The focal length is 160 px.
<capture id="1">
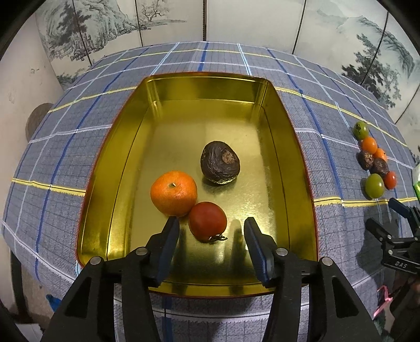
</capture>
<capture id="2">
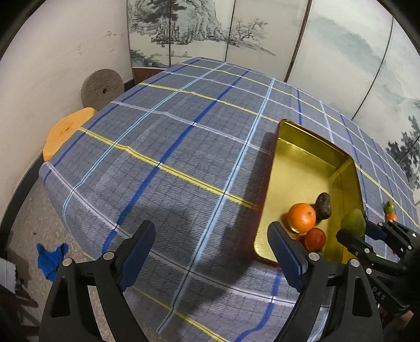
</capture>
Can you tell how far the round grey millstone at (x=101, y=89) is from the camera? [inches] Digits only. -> 41.4
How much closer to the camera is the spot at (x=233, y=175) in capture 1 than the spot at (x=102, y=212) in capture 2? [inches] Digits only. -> 1.3
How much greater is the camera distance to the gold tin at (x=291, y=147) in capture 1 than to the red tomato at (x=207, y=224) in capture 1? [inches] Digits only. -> 0.9
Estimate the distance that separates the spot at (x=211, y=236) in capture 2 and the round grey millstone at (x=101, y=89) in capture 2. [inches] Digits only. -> 62.1
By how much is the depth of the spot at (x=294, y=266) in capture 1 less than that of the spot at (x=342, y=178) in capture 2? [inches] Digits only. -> 7.3
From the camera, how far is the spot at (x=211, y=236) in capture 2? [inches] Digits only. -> 7.2
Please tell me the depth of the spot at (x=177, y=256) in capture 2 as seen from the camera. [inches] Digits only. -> 6.4
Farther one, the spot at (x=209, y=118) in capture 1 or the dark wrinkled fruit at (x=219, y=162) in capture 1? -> spot at (x=209, y=118) in capture 1
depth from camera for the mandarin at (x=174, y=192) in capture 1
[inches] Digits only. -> 4.8
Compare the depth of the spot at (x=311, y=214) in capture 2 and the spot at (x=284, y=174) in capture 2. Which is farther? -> spot at (x=284, y=174) in capture 2
